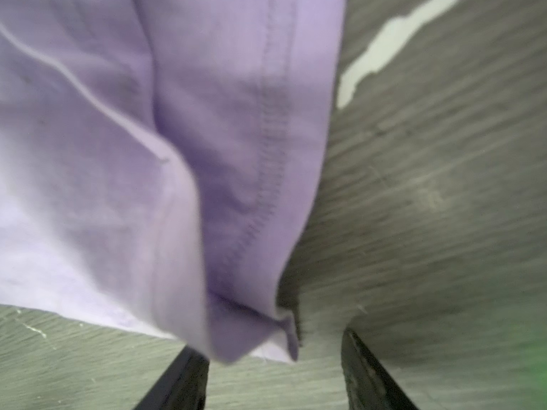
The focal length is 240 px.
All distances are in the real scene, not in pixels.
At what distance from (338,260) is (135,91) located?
0.080 m

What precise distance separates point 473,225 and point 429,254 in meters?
0.014

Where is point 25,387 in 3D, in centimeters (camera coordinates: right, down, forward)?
(-18.4, 12.8, 17.9)

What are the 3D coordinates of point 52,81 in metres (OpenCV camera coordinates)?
(-0.066, -0.035, 0.073)

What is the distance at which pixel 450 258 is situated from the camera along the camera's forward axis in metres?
0.073

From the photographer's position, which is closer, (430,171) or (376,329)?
(430,171)

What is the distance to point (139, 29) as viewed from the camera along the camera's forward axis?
6.7cm

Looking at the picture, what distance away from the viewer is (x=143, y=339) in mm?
124

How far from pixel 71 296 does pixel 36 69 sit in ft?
0.314

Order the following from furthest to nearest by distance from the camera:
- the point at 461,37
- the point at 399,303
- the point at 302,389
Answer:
the point at 302,389
the point at 399,303
the point at 461,37

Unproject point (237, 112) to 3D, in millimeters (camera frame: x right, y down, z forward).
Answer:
(-11, -25, 70)

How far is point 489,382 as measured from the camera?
0.083m

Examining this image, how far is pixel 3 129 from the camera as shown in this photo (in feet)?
0.262

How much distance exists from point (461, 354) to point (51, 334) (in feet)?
0.685

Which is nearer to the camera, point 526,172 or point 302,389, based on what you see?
point 526,172

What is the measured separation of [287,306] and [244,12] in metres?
0.091

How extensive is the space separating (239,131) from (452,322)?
9.1 cm

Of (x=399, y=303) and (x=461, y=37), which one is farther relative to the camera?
(x=399, y=303)

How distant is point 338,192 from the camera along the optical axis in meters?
0.074

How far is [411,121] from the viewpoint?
64 mm

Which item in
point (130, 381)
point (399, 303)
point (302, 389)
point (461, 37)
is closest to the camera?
point (461, 37)

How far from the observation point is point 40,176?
83 mm

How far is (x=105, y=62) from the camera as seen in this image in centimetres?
6.9
